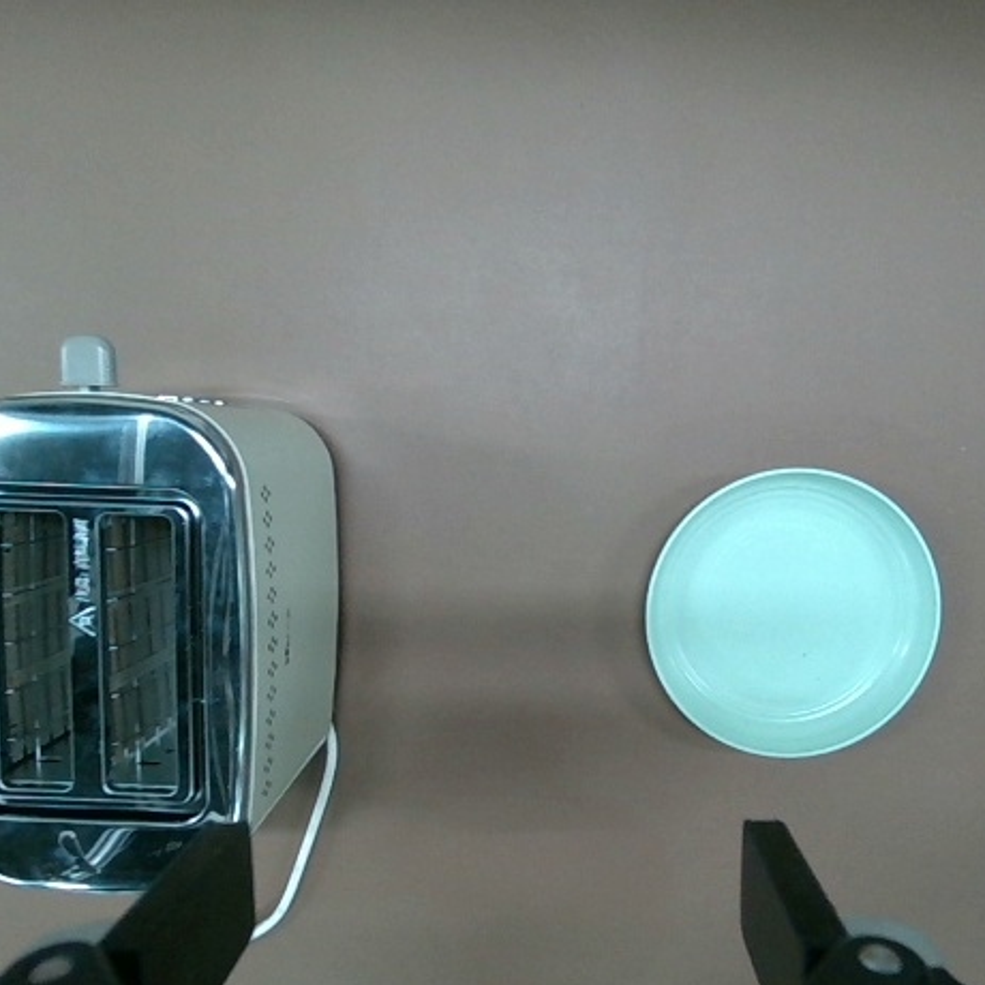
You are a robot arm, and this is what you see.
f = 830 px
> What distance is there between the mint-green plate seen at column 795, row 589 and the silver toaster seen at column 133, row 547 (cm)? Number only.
41.2
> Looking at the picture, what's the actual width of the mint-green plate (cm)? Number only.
19.9
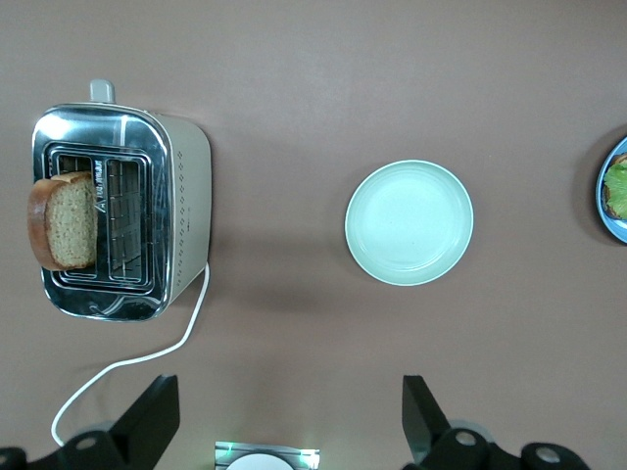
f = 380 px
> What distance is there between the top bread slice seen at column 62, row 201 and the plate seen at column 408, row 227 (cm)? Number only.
46.5
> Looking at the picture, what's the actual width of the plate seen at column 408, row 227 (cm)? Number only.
20.0
